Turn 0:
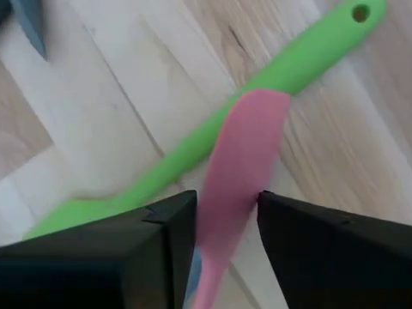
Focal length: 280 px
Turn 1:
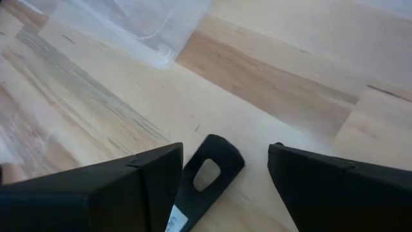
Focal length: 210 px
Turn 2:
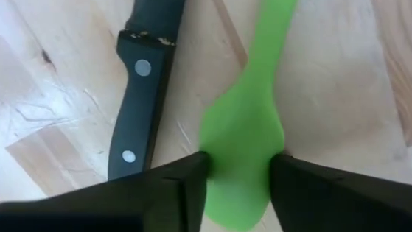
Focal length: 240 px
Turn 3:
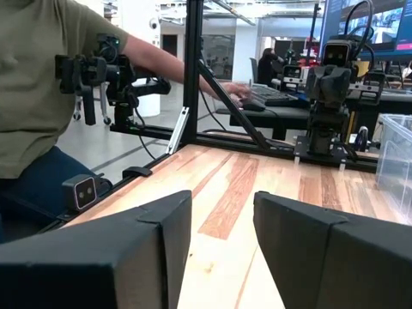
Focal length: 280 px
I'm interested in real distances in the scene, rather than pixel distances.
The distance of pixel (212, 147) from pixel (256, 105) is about 34 cm.
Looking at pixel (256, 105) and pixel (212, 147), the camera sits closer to pixel (212, 147).
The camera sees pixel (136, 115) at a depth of 106 cm.
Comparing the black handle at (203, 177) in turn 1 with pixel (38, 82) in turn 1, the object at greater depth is pixel (38, 82) in turn 1.
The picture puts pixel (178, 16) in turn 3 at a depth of 437 cm.
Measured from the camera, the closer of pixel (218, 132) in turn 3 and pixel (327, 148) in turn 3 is pixel (327, 148) in turn 3.
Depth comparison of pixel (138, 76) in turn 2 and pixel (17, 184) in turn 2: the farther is pixel (17, 184) in turn 2.
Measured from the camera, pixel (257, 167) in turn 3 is 68 cm away.
